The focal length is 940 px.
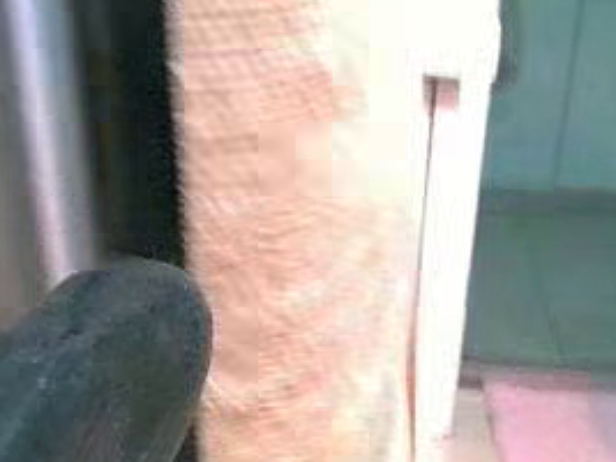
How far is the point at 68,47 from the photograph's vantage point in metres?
0.123

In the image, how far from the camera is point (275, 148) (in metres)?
0.124

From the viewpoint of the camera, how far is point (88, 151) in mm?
129

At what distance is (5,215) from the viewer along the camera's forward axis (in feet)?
0.444

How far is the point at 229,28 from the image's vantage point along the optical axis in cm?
11.5

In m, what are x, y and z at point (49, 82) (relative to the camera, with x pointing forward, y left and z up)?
(0.126, 0.033, 0.019)

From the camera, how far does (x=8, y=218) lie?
13.6cm

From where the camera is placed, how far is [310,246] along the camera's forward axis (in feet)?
0.433

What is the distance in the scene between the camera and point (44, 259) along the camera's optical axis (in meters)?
0.138

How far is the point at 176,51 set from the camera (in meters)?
0.116

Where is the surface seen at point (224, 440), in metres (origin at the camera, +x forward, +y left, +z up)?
(0.139, 0.012, -0.031)
